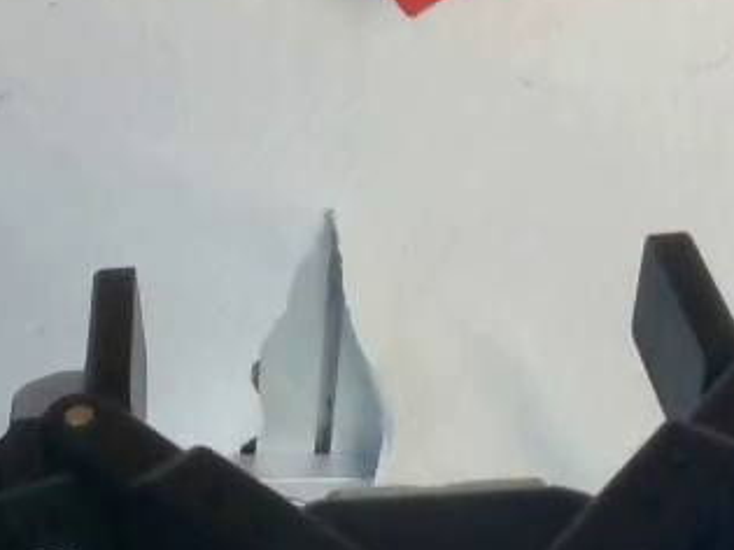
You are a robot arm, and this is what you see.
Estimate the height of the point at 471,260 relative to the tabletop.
Its height is 0 mm.
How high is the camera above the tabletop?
The camera is at 541 mm.
